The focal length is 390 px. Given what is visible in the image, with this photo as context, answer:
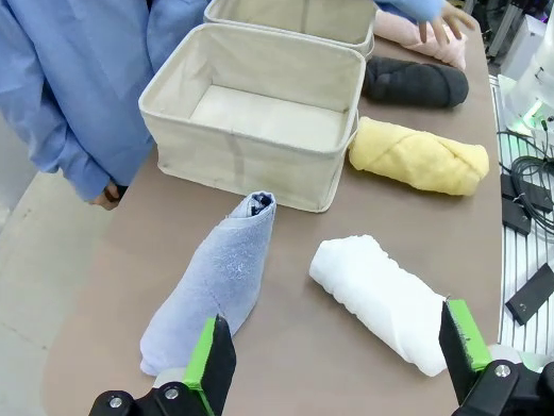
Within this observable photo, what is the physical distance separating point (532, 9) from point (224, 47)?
99.10 inches

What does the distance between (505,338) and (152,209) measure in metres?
0.664

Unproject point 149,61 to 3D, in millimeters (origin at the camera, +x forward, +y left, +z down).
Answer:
(659, 241, -273)

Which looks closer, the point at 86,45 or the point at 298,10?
the point at 86,45

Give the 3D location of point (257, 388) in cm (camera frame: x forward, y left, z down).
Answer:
(43.6, 2.5, 22.1)

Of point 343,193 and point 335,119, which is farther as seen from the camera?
point 335,119

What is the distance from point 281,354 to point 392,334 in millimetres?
141

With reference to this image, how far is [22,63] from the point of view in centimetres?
48.2

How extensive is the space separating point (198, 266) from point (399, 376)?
0.293 m

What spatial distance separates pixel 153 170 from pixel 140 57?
0.736 feet

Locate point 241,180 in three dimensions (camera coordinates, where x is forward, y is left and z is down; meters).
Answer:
(0.549, 0.050, -0.040)

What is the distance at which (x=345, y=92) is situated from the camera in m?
0.617

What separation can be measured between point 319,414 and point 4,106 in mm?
656

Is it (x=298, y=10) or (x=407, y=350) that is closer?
(x=407, y=350)

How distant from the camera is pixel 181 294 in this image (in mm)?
391

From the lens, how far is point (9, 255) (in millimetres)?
1406

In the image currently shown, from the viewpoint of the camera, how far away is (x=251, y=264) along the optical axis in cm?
37.3

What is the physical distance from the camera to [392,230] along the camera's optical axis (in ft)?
1.821

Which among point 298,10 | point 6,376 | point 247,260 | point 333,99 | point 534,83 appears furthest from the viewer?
point 6,376

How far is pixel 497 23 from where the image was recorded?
6.899 ft

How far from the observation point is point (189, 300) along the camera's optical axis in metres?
0.382

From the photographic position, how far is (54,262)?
55.35 inches

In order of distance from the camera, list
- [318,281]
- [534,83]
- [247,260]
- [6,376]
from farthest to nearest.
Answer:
[6,376]
[534,83]
[318,281]
[247,260]
